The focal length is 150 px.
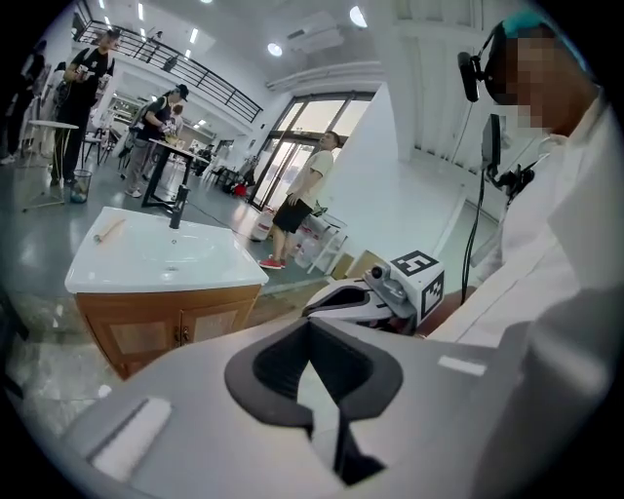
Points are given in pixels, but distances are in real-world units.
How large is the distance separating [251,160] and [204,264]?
4.834m

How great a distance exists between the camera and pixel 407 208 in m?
2.034

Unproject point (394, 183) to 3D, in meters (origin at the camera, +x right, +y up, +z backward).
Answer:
(1.399, 1.066, -2.135)

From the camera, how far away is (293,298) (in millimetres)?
1546

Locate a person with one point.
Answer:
(302,211)

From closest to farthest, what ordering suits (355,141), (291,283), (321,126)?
1. (291,283)
2. (355,141)
3. (321,126)

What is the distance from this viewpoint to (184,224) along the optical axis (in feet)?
1.744

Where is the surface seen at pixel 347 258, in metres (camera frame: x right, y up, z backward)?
(0.616, -0.177, -2.358)

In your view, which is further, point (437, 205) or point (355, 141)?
point (355, 141)

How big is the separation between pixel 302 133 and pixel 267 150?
4.318 ft

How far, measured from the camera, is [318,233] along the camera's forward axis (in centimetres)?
234.4

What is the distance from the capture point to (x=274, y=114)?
4.180m

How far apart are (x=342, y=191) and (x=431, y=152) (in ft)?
5.700

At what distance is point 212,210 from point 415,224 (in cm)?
334.0

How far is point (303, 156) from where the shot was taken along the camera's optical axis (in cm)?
361.7

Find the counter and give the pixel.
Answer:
(194, 269)

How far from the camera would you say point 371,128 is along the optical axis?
231.0cm

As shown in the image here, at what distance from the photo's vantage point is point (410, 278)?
0.151 m
